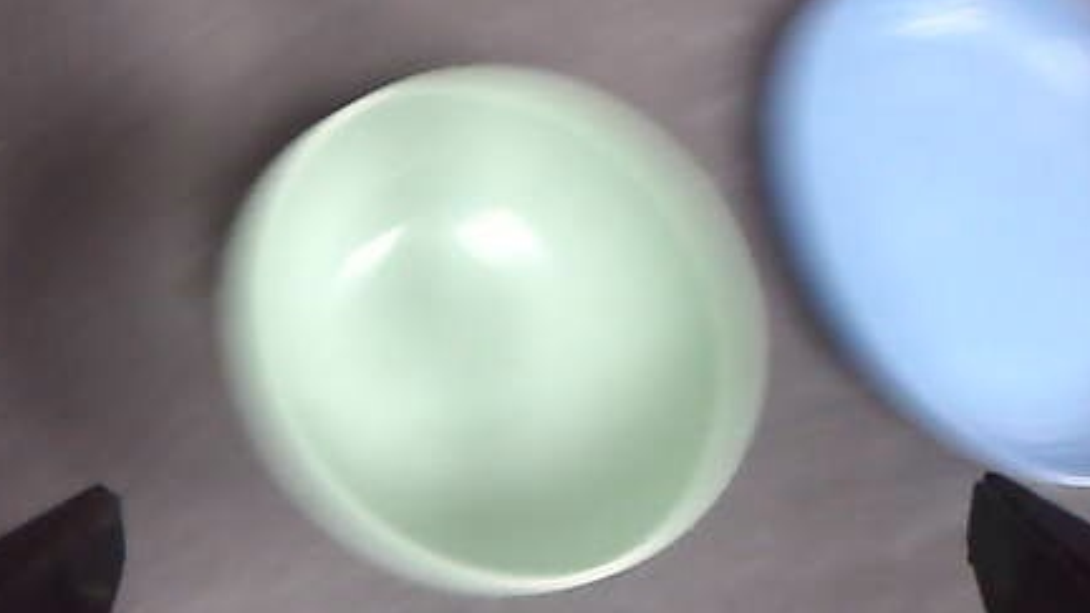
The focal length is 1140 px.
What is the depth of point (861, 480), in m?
0.376
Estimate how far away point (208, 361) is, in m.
0.318
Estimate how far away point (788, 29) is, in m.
0.424
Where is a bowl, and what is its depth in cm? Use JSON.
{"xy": [495, 326], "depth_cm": 34.6}
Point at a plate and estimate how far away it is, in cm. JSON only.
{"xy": [1020, 215], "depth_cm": 41.9}
